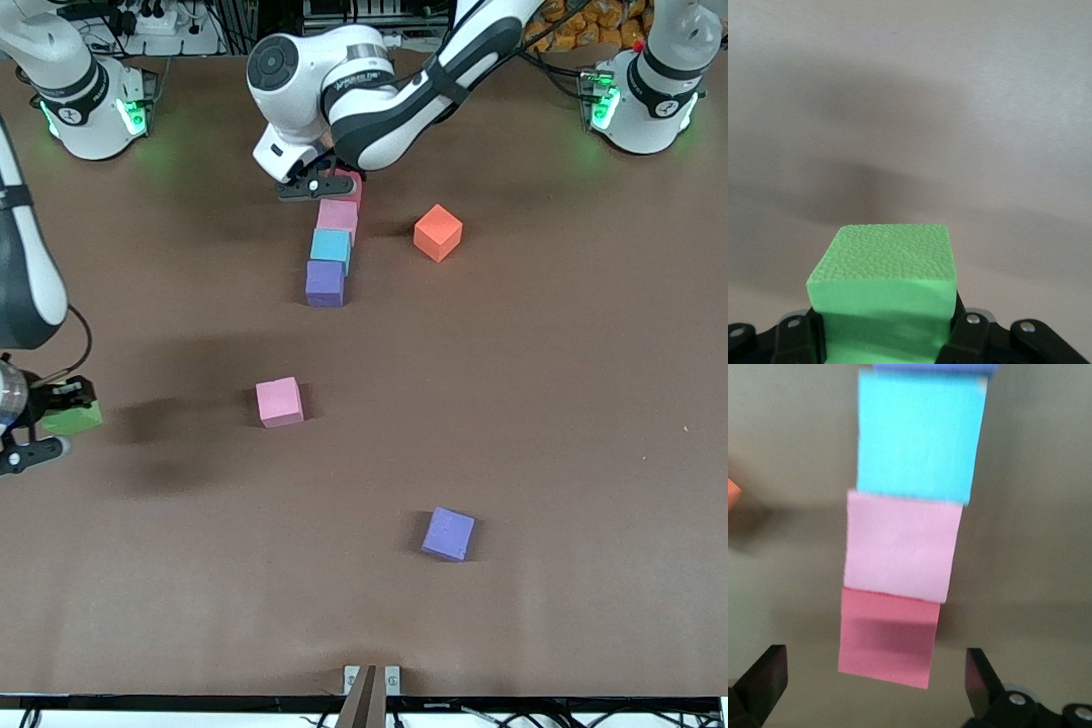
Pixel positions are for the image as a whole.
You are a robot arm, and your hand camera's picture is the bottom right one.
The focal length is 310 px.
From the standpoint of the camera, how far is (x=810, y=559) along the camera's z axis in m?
0.251

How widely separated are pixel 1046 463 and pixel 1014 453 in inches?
0.86

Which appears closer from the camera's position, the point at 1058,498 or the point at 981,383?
the point at 981,383

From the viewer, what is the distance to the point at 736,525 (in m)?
0.247

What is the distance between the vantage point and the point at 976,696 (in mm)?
130

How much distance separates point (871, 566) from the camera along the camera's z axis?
17.9cm

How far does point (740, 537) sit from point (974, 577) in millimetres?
198

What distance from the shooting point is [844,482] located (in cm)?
22.5

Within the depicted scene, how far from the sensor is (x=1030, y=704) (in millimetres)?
104

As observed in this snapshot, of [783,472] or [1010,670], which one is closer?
[783,472]

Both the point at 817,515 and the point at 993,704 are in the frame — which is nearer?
the point at 993,704

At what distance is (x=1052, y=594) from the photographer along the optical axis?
0.778 feet

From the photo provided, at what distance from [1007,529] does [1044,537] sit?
2.7 centimetres

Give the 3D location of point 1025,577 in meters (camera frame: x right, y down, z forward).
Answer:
(0.088, 0.024, 0.235)

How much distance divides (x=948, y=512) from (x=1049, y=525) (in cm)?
9.8

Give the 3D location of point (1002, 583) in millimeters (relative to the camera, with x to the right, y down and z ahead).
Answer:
(72, 29, 239)

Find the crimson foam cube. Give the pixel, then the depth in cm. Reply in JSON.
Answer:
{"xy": [889, 638], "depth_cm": 19.3}

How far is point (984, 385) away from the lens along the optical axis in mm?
140
